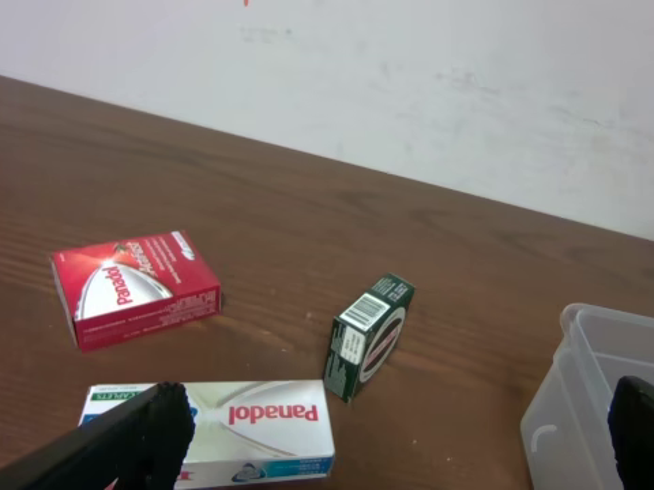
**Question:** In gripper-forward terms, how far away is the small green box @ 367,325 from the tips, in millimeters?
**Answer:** 143 millimeters

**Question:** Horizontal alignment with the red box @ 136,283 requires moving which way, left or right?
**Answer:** left

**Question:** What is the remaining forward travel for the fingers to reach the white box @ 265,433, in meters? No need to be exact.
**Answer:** 0.09 meters

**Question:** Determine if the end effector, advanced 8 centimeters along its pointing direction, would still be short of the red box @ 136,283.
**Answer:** yes

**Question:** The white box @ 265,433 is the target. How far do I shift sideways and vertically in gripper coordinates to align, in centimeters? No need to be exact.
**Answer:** 6 centimeters to the left; 12 centimeters down

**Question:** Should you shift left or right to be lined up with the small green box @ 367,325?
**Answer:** left

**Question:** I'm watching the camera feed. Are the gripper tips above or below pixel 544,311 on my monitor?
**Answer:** below

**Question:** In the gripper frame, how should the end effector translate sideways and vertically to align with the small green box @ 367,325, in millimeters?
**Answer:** 13 millimeters to the left; 85 millimeters down

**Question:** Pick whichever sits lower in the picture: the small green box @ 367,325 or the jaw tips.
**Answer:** the jaw tips

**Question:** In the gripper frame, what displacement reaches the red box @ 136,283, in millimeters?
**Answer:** 166 millimeters to the left; 77 millimeters down; 177 millimeters forward

